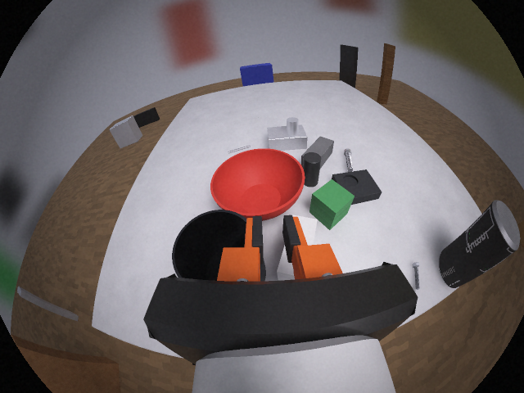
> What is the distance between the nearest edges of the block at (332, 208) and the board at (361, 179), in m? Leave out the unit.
0.006
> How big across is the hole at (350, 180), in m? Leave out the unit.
0.025
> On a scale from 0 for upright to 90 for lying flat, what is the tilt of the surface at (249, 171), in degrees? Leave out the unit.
40
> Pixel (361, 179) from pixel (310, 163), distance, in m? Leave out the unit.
0.092
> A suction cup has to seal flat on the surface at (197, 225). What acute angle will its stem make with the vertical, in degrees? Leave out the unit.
90
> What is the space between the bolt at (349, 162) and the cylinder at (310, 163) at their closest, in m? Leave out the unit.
0.058
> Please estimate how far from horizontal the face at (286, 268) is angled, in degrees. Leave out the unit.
1
